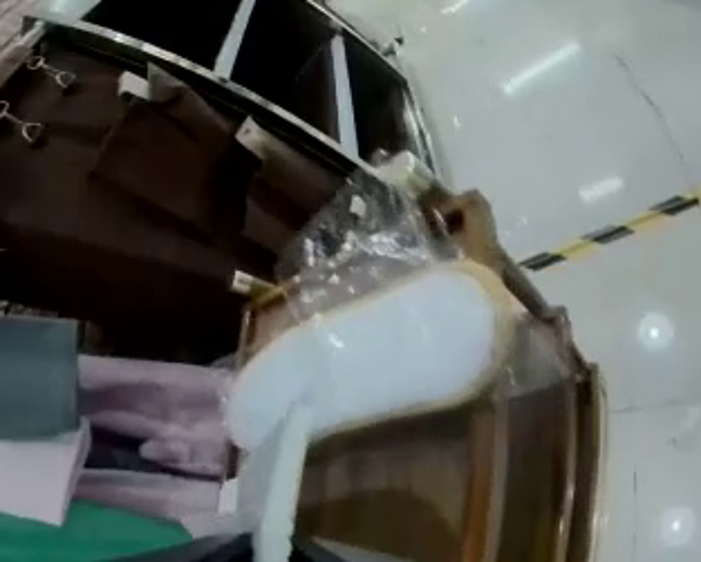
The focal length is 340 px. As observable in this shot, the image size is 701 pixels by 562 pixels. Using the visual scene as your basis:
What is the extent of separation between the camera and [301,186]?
1.797 feet

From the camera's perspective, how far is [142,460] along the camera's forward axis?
364mm

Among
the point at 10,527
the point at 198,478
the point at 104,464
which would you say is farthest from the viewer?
the point at 198,478

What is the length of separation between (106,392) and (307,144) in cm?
51.5

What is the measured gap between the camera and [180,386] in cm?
39.6

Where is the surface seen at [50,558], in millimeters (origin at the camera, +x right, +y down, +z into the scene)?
(-273, 243, 163)

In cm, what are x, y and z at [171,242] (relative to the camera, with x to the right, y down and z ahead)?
(-21.6, -5.6, 38.8)

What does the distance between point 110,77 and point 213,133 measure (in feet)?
0.577

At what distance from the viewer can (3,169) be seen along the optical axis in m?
0.261

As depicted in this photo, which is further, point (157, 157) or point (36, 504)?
point (157, 157)

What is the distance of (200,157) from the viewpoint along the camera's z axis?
416 millimetres

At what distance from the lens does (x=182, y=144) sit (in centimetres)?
39.5

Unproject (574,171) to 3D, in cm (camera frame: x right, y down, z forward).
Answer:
(50.8, -26.7, 74.5)

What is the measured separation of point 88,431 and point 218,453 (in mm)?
199

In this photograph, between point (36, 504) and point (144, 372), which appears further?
point (144, 372)

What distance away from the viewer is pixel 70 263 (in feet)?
1.111

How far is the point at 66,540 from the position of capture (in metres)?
0.180

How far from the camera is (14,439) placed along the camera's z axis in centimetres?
18.9

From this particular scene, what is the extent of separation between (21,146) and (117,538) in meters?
0.448

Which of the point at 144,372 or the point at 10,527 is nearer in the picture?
the point at 10,527

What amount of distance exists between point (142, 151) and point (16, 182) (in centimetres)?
14.8

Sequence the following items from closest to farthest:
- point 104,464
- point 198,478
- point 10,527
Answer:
point 10,527
point 104,464
point 198,478

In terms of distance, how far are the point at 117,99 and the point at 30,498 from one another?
0.490m
